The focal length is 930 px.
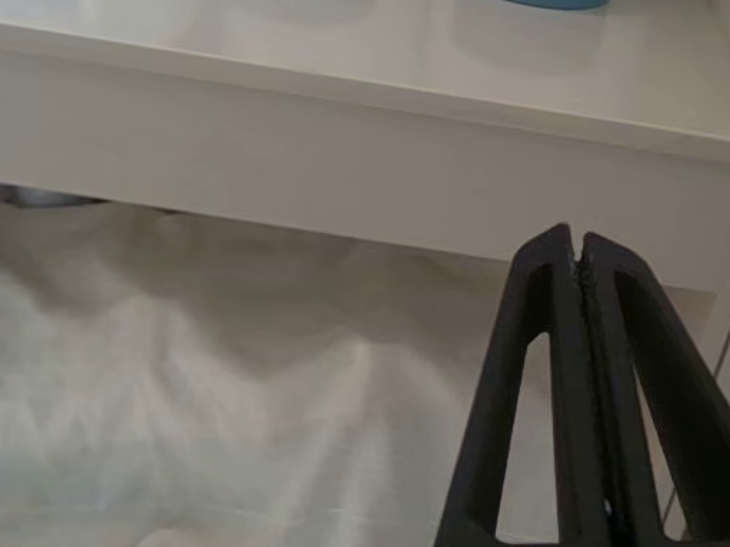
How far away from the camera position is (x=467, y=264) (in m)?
0.836

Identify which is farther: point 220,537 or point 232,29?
point 220,537

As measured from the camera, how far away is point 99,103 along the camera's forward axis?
0.557 m

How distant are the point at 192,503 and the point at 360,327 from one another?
0.719ft

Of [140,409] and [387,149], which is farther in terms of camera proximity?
[140,409]

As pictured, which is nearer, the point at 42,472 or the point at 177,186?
the point at 177,186

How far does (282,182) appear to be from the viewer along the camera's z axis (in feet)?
1.855

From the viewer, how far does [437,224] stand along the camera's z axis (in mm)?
563

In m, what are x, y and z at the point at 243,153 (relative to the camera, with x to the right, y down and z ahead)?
(-0.068, -0.070, 0.559)

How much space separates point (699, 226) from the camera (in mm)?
532

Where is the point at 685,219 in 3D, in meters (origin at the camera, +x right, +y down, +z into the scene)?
(0.189, -0.033, 0.530)

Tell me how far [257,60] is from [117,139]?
10.2 cm

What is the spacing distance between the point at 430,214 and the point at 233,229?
343mm

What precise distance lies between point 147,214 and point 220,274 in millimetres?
105

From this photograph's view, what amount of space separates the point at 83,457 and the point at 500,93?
52.0 cm

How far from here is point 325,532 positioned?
2.601ft

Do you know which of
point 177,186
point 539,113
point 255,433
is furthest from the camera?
point 255,433

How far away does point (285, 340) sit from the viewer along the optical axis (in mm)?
791

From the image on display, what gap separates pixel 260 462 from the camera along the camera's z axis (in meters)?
0.802

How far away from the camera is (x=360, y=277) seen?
823 mm

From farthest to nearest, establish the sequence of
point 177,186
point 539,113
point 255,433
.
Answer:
point 255,433, point 177,186, point 539,113

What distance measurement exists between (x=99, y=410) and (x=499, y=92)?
18.69 inches

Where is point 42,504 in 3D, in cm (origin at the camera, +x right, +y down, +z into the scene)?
(-27.8, 20.3, 85.7)
